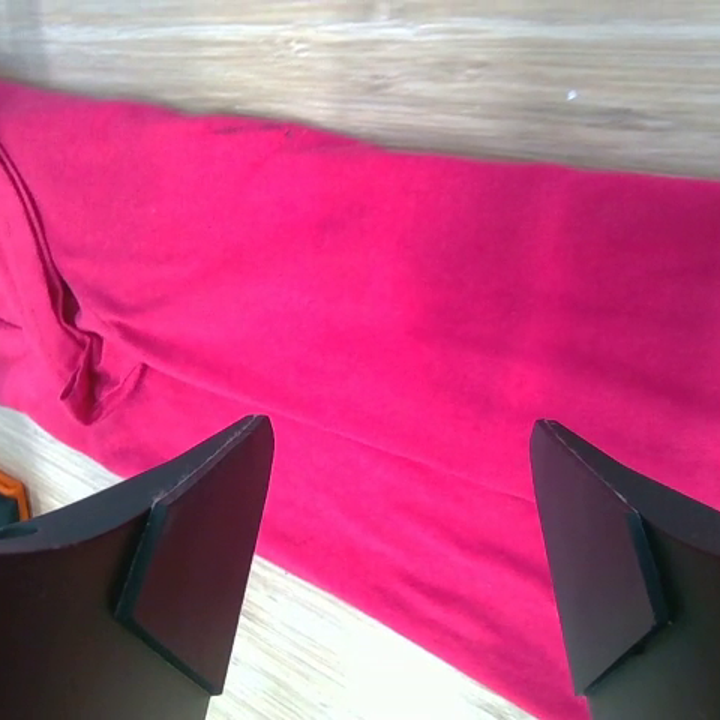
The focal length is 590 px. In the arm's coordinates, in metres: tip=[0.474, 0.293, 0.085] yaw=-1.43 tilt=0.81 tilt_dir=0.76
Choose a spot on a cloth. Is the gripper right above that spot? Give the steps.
Cloth: pixel (152, 273)
Where the gripper would land: (490, 378)
Error right in the image ≈ -0.161 m
Error up in the image ≈ 0.027 m
Image right, in the arm's axes = (cos(yaw), sin(yaw)) = (cos(-1.43), sin(-1.43)) = (0.140, -0.990)
Image up, in the arm's axes = (-sin(yaw), cos(yaw)) = (0.990, 0.140)
Move = error right * image right + error up * image up = -0.161 * (0.140, -0.990) + 0.027 * (0.990, 0.140) = (0.004, 0.163) m
Target = tip + move = (0.474, 0.293) + (0.004, 0.163) = (0.478, 0.456) m
Length of the move = sqrt(0.004^2 + 0.163^2) = 0.163 m
Lined up (within 0.02 m)? 0.163 >= 0.02, so no
